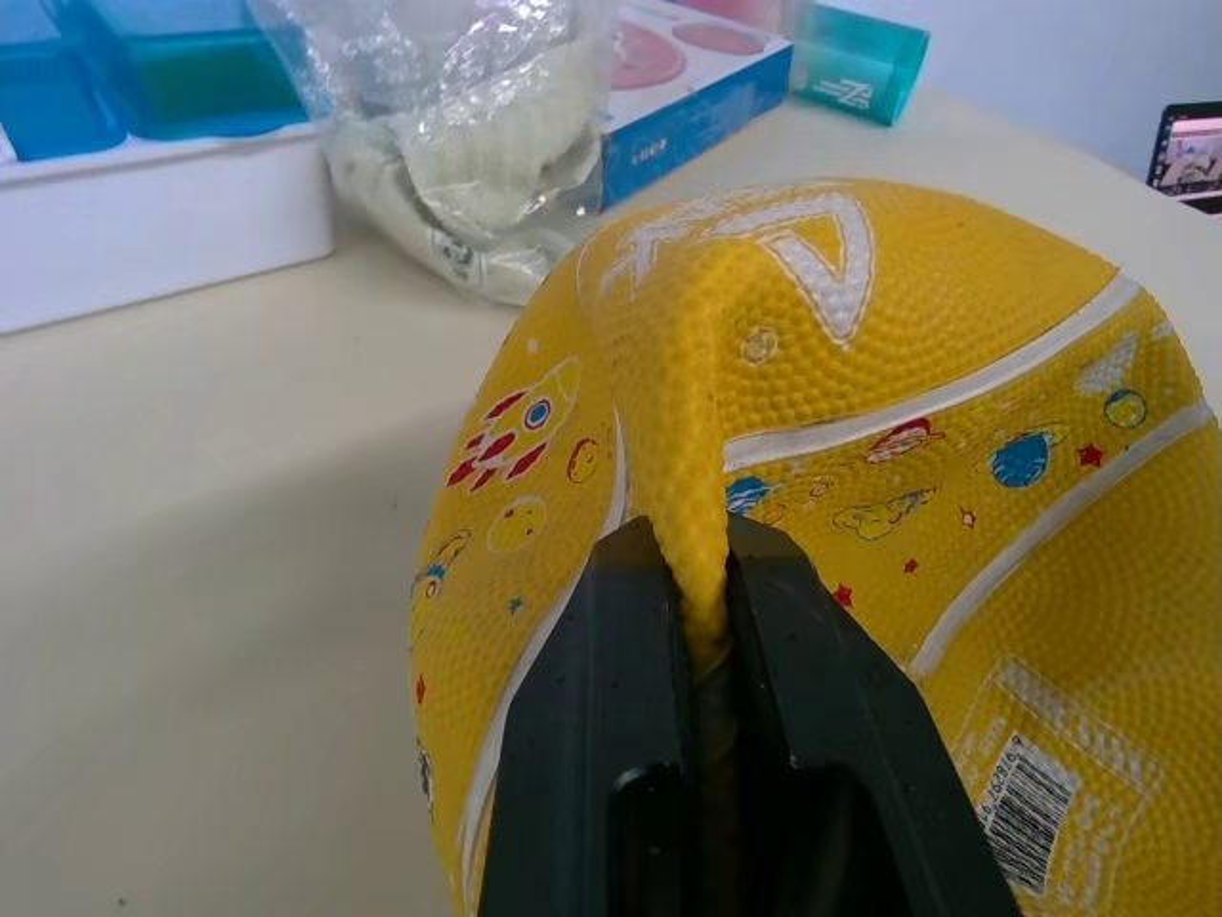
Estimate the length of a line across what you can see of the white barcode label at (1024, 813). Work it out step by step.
Physical size ≈ 1.4 cm
Edges: (984, 800), (1060, 825)
Apparent size = √((1060 - 984)² + (825 - 800)²) = 80 px
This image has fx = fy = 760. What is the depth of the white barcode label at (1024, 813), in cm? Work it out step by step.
Distance = focal length × physical size / apparent size = 760 × 1.4 / 80 = 13.3 cm
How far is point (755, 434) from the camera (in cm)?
10.3
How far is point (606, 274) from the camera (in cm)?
10.1
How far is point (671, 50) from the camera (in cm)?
46.6
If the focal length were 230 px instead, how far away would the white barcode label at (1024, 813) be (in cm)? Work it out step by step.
Distance = focal length × physical size / apparent size = 230 × 1.4 / 80 = 4.0 cm
